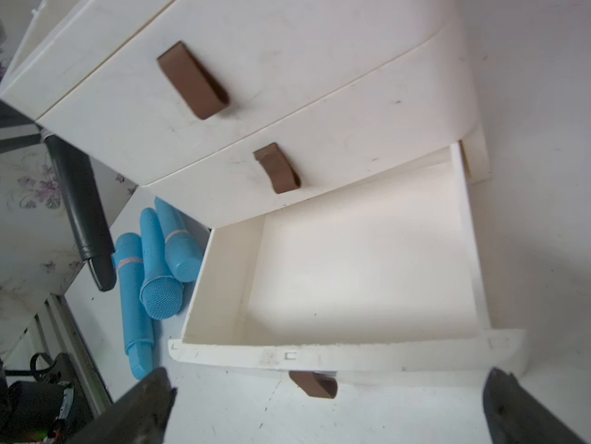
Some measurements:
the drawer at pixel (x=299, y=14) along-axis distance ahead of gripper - 112 mm.
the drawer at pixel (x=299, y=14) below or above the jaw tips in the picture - Above.
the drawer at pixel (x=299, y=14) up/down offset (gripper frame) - 100 mm up.
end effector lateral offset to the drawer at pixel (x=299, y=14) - 13 mm to the left.
